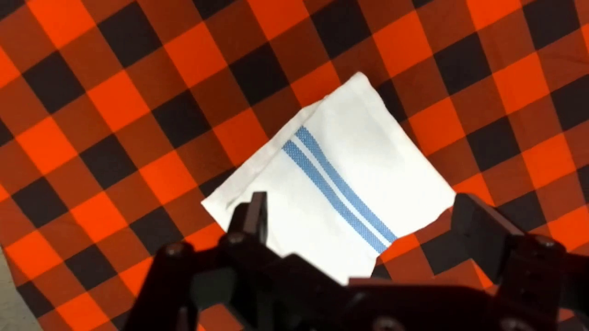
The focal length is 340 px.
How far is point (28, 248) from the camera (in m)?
0.333
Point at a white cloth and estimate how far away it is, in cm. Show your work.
Location: (356, 189)
Edges: (277, 133), (379, 253)
Size in the image = √((379 − 277)² + (253 − 133)²) = 157 px
Physical size ≈ 15.3 cm
Depth = focal length × physical size ÷ size in the image = 340 × 15.3 ÷ 157 = 33.1 cm
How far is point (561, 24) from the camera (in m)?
0.285
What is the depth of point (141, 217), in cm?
32.6
